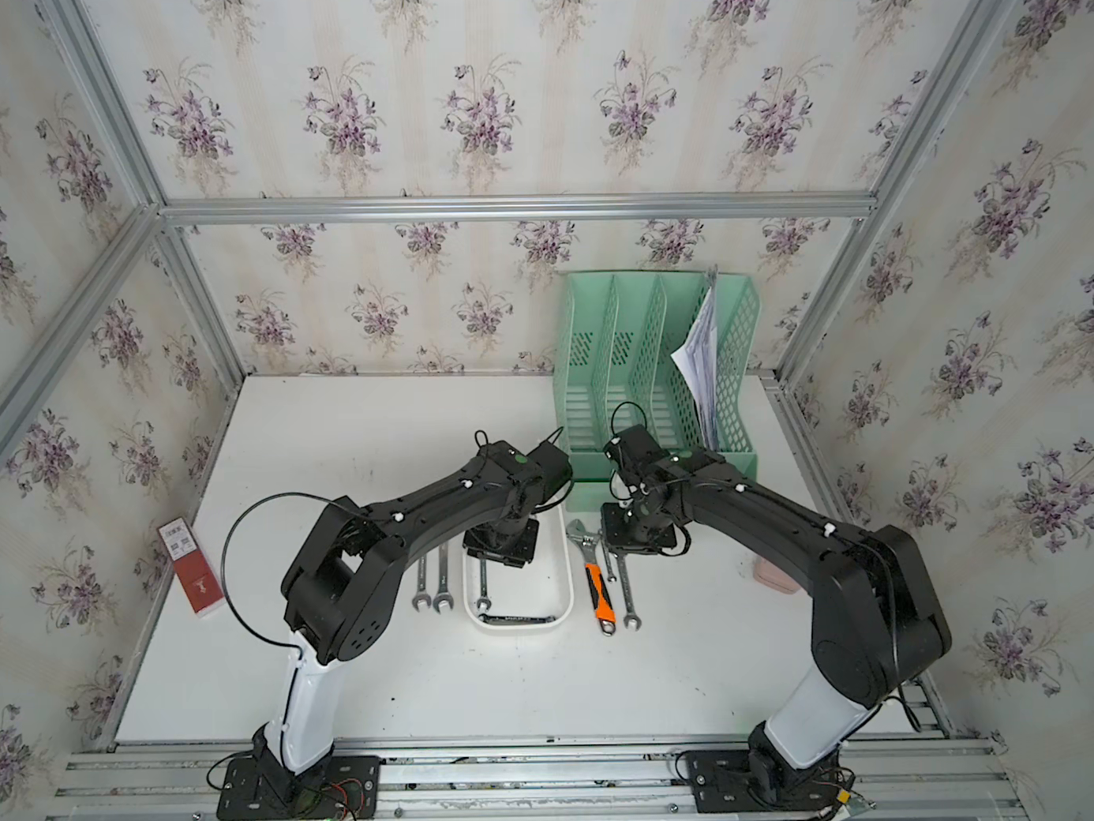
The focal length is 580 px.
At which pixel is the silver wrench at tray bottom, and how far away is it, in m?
(490, 619), 0.892 m
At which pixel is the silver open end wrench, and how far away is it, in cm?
(631, 617), 89.3 cm
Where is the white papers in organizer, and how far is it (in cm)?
(697, 354), 88.3 cm
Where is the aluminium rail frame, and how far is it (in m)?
(440, 801), 0.741 m
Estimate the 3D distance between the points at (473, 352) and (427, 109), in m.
0.49
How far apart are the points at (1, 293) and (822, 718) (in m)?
1.01
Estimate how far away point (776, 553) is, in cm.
54.2
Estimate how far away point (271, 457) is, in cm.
109.3
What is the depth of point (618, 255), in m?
1.07
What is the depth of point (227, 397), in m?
1.24
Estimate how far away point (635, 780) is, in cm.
76.3
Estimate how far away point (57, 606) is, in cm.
76.4
